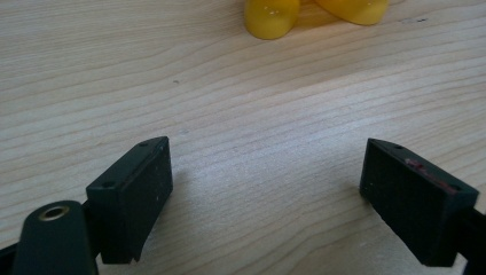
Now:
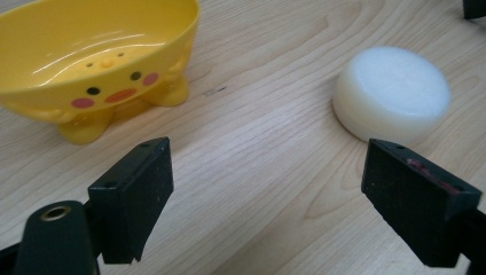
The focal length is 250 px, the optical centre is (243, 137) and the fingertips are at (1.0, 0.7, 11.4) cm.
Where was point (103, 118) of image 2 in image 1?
[293, 16]
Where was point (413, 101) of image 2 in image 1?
out of view
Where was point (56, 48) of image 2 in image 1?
out of view
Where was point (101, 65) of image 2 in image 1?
out of view
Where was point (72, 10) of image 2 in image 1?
out of view
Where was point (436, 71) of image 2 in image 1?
out of view
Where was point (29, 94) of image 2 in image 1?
out of view
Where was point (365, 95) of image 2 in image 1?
out of view
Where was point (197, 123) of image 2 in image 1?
[393, 47]
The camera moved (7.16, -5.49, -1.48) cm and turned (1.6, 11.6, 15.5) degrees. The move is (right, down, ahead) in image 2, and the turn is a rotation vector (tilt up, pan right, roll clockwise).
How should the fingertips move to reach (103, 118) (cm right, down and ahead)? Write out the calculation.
In image 1: (293, 16)
Lens distortion: small
Without the rotation = (293, 16) rotated by (-1.6, -11.6, -15.5) degrees = (210, 23)
Shift in x = 210 - 103 = 107 px
Pixels from centre = 210 - 243 = -33 px
Depth = (focal length × move right - pixels from centre × move ahead) / shift = (250 × 7.16 - (-33) × (-1.48)) / 107 = (1790 - 48.84) / 107 = 1741.16 / 107 = 16.3 cm
Right of the camera = (x - centre x) × depth / focal length = (103 - 243) × 16.3 / 250 = -9.1 cm
Down from the camera = (y - centre y) × depth / focal length = (118 - 137) × 16.3 / 250 = -1.2 cm
From the fingertips = (right, down, depth) - fingertips = (-9.1, -1.2, 16.3) - (1.0, 0.7, 11.4) = (-10.1, -1.9, 4.9) cm
Between the fingers? no
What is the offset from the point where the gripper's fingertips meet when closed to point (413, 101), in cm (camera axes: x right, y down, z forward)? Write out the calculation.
In image 1: out of view, so can't triangulate
Depth ≈ 14.6 cm
Right of the camera ≈ 10.1 cm
Down from the camera ≈ -2.2 cm
From the fingertips = (right, down, depth) - fingertips = (10.1, -2.2, 14.6) - (1.0, 0.7, 11.4) = (9.1, -2.9, 3.2) cm
Between the fingers? no
